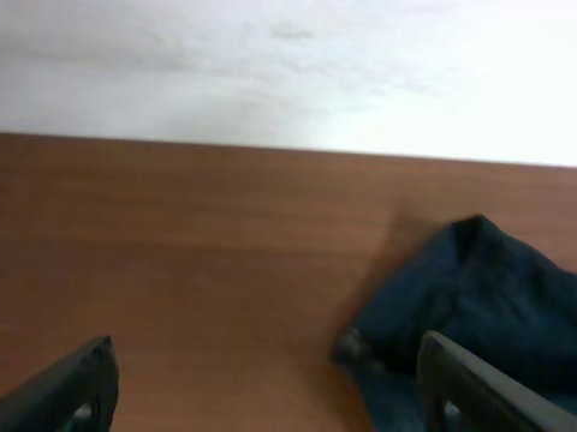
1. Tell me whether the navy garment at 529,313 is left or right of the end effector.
Right
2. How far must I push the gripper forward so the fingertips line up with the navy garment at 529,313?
10.0 in
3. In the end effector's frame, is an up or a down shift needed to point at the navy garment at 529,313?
Down
